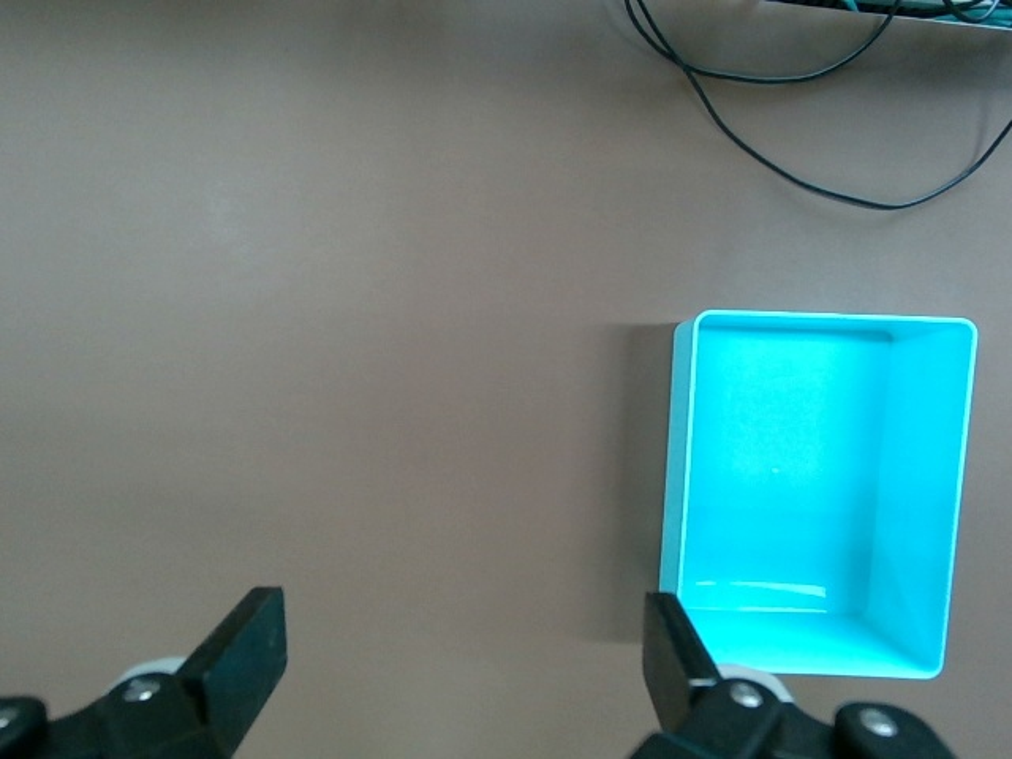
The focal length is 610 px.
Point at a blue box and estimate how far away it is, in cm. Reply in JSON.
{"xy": [816, 441], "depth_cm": 61.8}
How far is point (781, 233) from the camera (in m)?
0.600
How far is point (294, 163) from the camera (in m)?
0.598
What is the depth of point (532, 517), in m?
0.628
